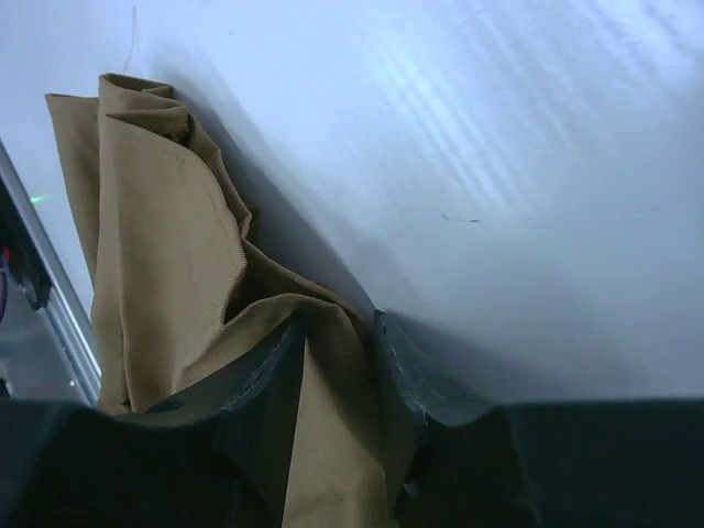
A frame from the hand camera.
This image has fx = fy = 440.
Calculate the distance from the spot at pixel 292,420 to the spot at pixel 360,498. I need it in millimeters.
I'd say 62 mm.
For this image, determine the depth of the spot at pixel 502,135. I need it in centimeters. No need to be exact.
Approximately 10 cm.
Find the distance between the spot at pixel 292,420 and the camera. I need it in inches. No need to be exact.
It's about 5 in away.
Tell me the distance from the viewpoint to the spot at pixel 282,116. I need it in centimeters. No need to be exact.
14 cm from the camera.
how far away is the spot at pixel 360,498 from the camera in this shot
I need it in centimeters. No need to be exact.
Roughly 16 cm.
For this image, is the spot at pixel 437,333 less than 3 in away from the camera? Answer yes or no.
No.
